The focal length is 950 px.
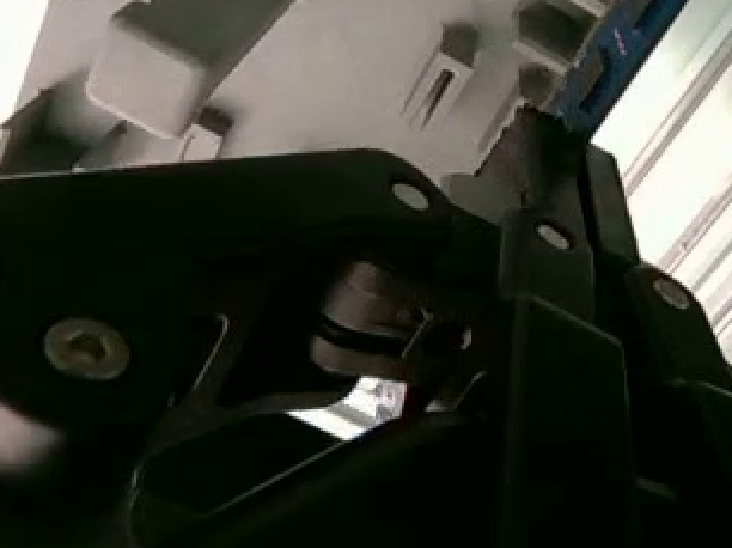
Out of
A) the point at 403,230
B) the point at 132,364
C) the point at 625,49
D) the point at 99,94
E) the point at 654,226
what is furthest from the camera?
the point at 654,226

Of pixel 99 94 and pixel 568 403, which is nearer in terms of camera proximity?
pixel 568 403

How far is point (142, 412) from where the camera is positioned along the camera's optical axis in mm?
75

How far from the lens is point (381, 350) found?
11.5cm

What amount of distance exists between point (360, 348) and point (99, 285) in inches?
1.49

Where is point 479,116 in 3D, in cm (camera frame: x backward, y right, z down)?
(-39.9, 4.8, -6.7)

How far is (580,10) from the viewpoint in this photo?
354mm

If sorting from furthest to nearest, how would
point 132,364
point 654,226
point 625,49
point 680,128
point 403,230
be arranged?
1. point 654,226
2. point 680,128
3. point 625,49
4. point 403,230
5. point 132,364

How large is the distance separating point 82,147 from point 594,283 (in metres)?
0.35

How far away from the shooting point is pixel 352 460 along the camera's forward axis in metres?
0.08

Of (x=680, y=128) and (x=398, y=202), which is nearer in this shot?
(x=398, y=202)

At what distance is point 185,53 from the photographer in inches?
10.18

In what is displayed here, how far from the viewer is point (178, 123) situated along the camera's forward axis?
0.27 m

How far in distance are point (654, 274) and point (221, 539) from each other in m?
0.08

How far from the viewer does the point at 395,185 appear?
117mm

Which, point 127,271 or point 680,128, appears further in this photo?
point 680,128

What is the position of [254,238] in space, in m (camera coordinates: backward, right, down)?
(-0.098, -0.011, -0.004)

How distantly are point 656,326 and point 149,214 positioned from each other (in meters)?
0.06

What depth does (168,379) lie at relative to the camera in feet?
0.26

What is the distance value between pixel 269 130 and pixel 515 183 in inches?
11.23

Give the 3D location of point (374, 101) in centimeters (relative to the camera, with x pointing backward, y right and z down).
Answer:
(-40.3, 0.4, -7.3)

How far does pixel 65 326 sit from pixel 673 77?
1.143 ft

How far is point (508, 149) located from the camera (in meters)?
0.16
